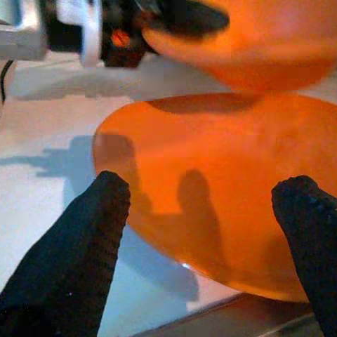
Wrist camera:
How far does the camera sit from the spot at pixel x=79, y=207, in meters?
0.078 meters
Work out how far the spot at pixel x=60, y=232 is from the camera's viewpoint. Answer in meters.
0.069 meters
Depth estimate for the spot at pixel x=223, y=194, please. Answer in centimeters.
20.0 centimeters
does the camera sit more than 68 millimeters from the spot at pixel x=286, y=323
yes
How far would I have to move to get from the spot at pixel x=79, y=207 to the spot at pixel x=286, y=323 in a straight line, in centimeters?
11.5 centimeters
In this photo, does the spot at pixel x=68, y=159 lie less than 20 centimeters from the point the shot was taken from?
no
